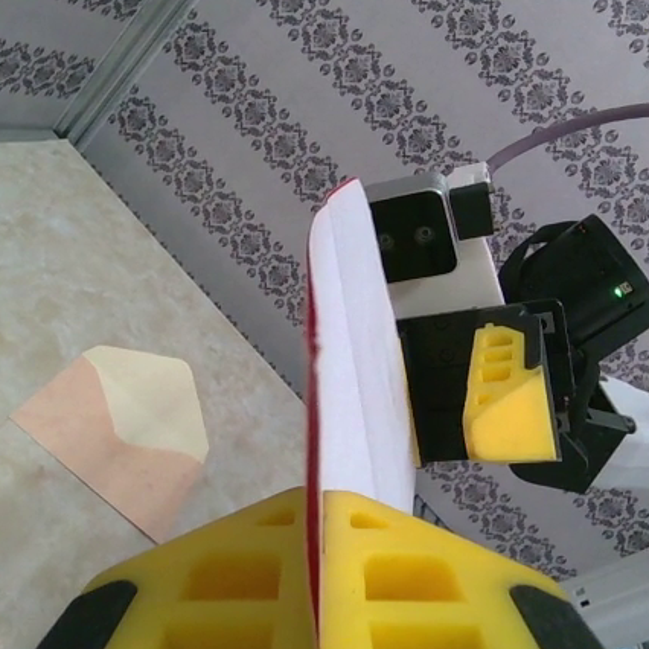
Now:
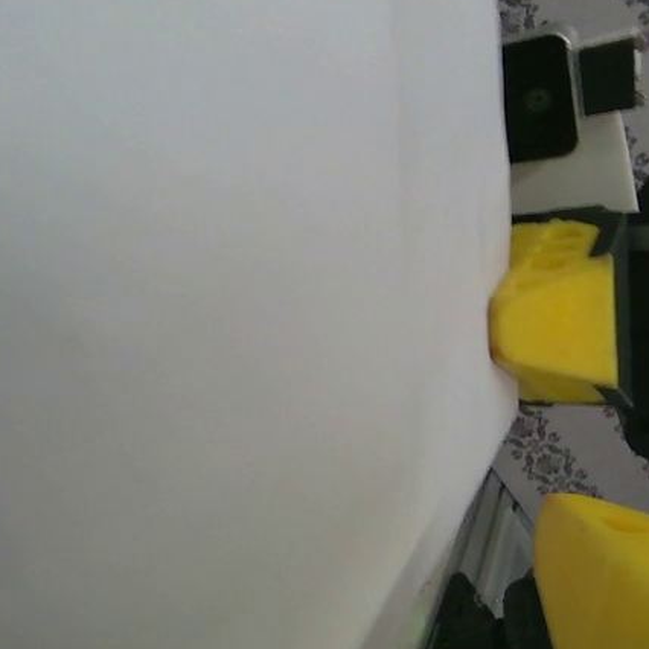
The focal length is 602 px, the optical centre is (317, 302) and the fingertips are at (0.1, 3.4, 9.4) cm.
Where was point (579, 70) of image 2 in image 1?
[451, 210]
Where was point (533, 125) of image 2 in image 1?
[423, 254]
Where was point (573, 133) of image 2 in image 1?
[453, 256]
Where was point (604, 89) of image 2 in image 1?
[471, 221]
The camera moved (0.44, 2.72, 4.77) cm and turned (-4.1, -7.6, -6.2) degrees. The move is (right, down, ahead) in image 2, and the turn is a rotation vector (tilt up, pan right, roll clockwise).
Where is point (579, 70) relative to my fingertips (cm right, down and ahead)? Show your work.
In image 1: (451, 210)
Lens distortion: small
Corrected for the turn = (451, 210) rotated by (4.1, 7.6, 6.2) degrees = (552, 181)
Disparity in y = 181 - 70 = 111 px
Pixels from centre = 181 - 302 = -121 px
Depth = (focal length · move down - pixels from centre · move ahead) / disparity = (602 · 2.72 - (-121) · 4.77) / 111 = (1637.44 - (-577.17)) / 111 = 2214.61 / 111 = 20.0 cm
Right of the camera = (x - centre x) · depth / focal length = (579 - 317) · 20.0 / 602 = 8.7 cm
Down from the camera = (y - centre y) · depth / focal length = (70 - 302) · 20.0 / 602 = -7.7 cm
Offset = (right, down, depth) - fingertips = (8.7, -7.7, 20.0) - (0.1, 3.4, 9.4) = (8.6, -11.1, 10.6) cm
Between the fingers? no
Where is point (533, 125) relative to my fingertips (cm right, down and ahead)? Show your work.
In image 1: (423, 254)
Lens distortion: small
Corrected for the turn = (423, 254) rotated by (4.1, 7.6, 6.2) degrees = (516, 225)
Disparity in y = 225 - 125 = 100 px
Pixels from centre = 225 - 302 = -77 px
Depth = (focal length · move down - pixels from centre · move ahead) / disparity = (602 · 2.72 - (-77) · 4.77) / 100 = (1637.44 - (-367.29)) / 100 = 2004.73 / 100 = 20.0 cm
Right of the camera = (x - centre x) · depth / focal length = (533 - 317) · 20.0 / 602 = 7.2 cm
Down from the camera = (y - centre y) · depth / focal length = (125 - 302) · 20.0 / 602 = -5.9 cm
Offset = (right, down, depth) - fingertips = (7.2, -5.9, 20.0) - (0.1, 3.4, 9.4) = (7.1, -9.3, 10.6) cm
Between the fingers? no
